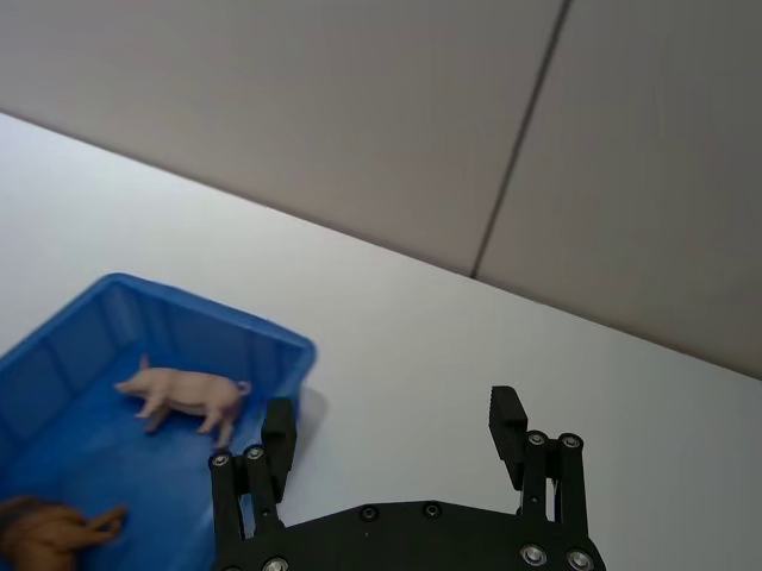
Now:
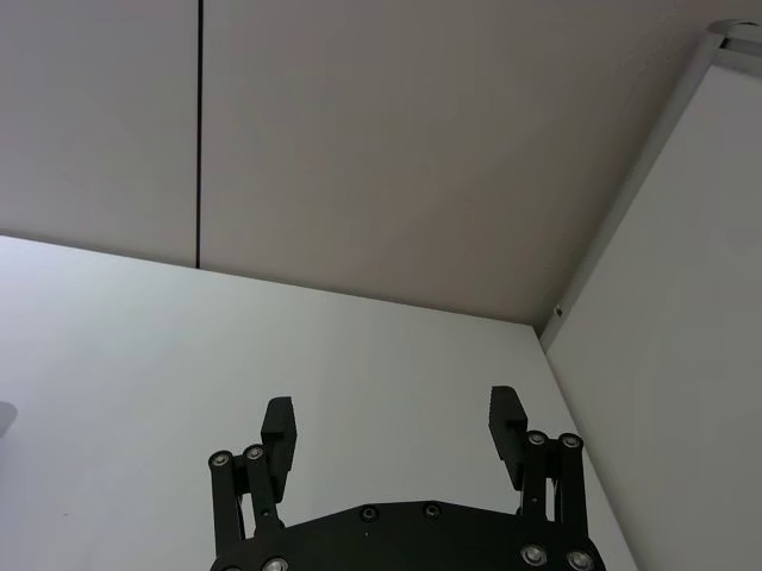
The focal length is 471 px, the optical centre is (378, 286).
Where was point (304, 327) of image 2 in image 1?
[586, 368]
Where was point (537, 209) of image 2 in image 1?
out of view
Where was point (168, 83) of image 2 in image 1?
[500, 93]
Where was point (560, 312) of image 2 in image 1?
out of view
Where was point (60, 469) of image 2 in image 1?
[364, 473]
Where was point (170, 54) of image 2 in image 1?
[513, 62]
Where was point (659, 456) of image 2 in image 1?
out of view
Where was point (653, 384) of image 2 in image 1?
out of view
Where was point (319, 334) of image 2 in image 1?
[604, 380]
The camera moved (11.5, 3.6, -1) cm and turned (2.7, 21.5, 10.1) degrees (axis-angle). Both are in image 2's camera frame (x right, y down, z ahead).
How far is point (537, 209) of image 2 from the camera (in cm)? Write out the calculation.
Same point in image 1: out of view, so can't triangulate
Depth: about 50.3 cm
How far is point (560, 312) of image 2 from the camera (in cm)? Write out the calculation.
Same point in image 1: out of view, so can't triangulate
Depth: about 54.2 cm
